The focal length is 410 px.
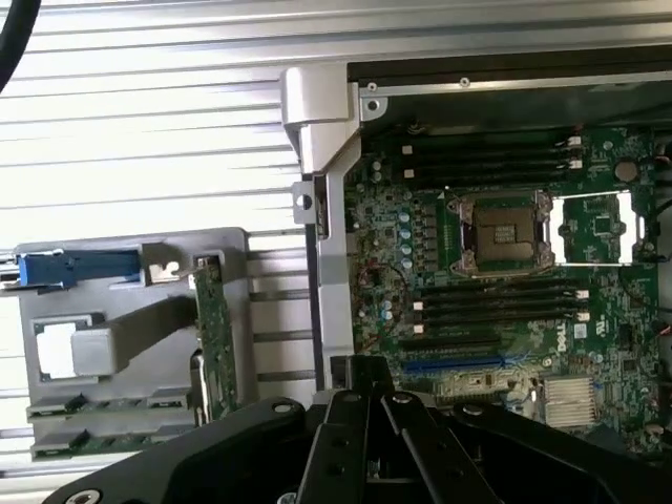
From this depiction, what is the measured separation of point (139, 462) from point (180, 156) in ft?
1.170

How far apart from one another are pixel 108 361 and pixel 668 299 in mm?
467

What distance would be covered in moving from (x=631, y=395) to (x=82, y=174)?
0.558 metres

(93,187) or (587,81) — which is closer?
(587,81)

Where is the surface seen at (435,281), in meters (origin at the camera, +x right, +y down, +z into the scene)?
(0.091, 0.023, 0.375)

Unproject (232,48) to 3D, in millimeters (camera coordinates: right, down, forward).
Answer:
(-96, -194, 383)

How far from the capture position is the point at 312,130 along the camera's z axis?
0.224 metres

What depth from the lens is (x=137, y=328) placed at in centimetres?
29.0

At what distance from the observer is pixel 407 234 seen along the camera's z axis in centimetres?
36.6

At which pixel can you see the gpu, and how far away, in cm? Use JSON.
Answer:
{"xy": [214, 328], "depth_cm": 33.6}

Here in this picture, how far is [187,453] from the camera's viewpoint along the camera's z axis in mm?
84

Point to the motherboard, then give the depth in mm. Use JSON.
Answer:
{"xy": [504, 263], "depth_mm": 373}

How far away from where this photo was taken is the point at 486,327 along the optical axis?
37.6 centimetres

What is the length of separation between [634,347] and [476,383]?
150 millimetres

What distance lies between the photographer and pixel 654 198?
0.372m

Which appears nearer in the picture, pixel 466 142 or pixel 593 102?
pixel 593 102

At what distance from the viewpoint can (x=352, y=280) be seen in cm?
37.2

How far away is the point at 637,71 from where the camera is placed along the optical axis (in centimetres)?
22.1

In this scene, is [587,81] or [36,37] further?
[36,37]
